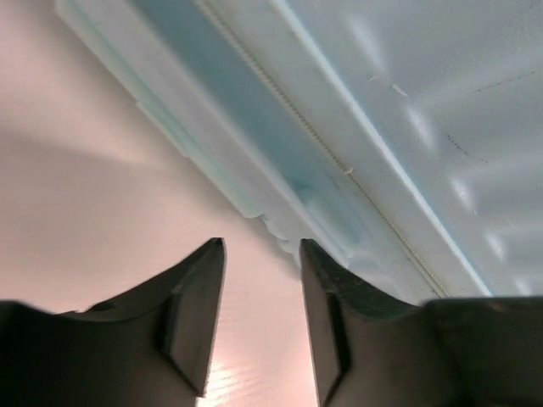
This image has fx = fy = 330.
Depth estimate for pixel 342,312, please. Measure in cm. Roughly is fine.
Depth: 7 cm.
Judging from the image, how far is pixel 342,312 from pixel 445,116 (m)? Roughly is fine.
Somewhere around 0.07 m.
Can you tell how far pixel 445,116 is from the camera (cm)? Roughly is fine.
That's 10 cm.
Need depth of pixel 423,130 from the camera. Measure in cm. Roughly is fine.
Somewhere near 10 cm.
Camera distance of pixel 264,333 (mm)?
I'd estimate 246 mm.
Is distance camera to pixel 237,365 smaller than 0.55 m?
yes
